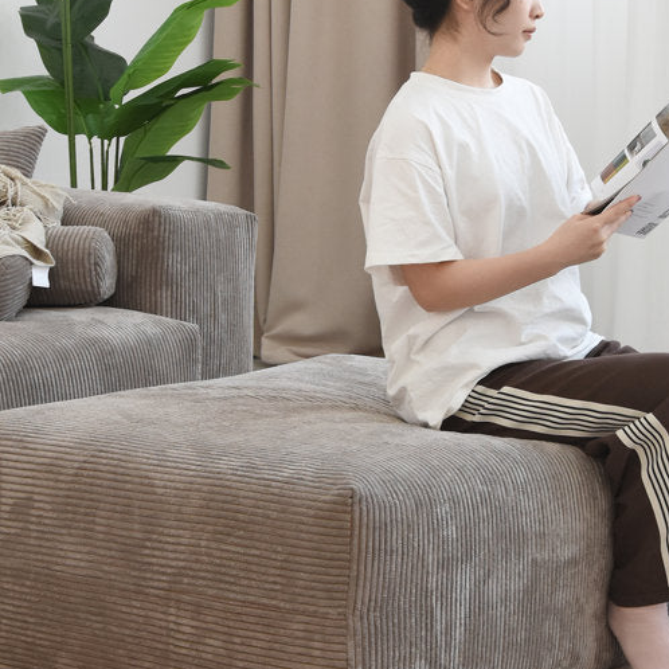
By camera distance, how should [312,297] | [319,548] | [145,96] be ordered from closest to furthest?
[319,548], [145,96], [312,297]

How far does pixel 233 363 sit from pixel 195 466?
1.36 metres

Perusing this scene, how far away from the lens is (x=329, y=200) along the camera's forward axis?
428cm

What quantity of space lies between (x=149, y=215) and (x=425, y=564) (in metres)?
1.44

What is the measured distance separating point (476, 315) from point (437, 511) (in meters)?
0.38

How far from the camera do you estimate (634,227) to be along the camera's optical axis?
177 cm

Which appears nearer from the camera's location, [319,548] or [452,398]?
[319,548]

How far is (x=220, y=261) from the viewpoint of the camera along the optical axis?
2.87 m

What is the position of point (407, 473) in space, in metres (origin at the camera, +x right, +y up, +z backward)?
(0.07, -0.14, -1.52)

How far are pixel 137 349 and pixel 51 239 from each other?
0.31m

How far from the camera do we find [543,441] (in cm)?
177

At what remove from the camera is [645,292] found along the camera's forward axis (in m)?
3.83

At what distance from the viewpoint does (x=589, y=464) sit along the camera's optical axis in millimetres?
1752

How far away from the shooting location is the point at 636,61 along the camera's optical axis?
12.3 feet

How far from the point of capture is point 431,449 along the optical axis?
1633 millimetres

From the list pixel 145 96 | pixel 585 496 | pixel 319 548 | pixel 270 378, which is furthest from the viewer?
pixel 145 96

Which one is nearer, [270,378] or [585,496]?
[585,496]

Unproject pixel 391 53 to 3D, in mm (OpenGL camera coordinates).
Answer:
(157, 775, -4145)

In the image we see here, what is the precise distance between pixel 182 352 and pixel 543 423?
1040 mm

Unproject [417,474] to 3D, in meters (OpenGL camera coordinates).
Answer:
(0.08, -0.14, -1.53)

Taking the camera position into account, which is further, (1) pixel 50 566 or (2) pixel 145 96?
(2) pixel 145 96

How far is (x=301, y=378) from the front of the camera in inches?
82.8

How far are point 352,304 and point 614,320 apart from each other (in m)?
0.77
